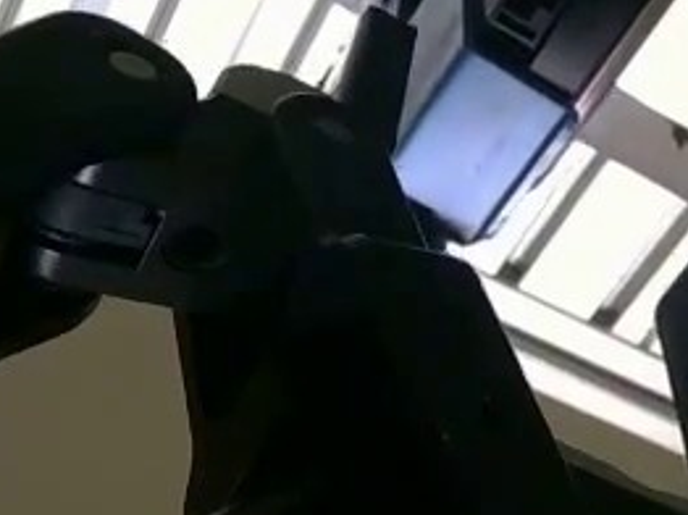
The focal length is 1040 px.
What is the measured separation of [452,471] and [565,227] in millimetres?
280

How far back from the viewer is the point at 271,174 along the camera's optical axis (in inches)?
4.32

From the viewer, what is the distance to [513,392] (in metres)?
0.09

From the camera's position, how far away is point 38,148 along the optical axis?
0.10 metres

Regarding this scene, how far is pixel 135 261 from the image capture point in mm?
104

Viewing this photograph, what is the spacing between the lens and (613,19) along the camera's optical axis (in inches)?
5.79

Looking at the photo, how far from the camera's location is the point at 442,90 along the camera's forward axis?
156 millimetres

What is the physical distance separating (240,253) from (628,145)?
23.6cm

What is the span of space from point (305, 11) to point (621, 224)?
0.412 ft

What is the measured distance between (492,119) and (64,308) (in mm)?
77

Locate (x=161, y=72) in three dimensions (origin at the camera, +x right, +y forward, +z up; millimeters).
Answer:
(-18, 109, 19)

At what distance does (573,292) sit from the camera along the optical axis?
362 mm

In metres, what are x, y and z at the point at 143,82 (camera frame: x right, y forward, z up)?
(-0.019, 0.107, 0.017)

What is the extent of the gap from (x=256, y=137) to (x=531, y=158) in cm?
6.0

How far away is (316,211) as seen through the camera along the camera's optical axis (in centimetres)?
10.4

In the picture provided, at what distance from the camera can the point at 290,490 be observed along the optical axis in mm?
83

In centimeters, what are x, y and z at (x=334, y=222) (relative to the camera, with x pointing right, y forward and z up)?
(-0.1, 10.4, 0.4)
